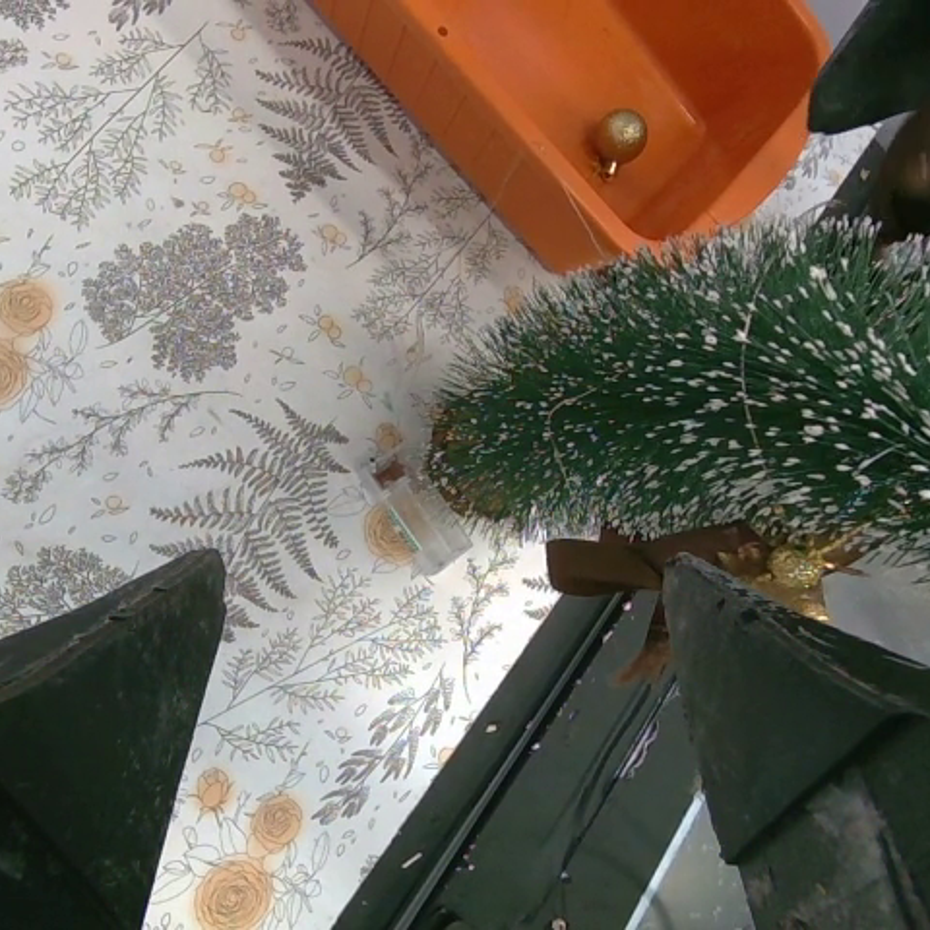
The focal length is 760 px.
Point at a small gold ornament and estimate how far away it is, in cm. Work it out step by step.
Location: (620, 136)
Opposite edges: (601, 122), (633, 159)
Size in the image = sqrt((633 - 601)^2 + (159 - 122)^2) = 49 px
Actual size: about 3.5 cm
Depth = focal length * actual size / size in the image = 760 * 3.5 / 49 = 54.3 cm
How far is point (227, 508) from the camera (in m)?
0.425
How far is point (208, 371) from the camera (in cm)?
43.5
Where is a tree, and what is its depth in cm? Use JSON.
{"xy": [787, 382], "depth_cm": 16.8}
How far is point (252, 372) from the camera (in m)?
0.444
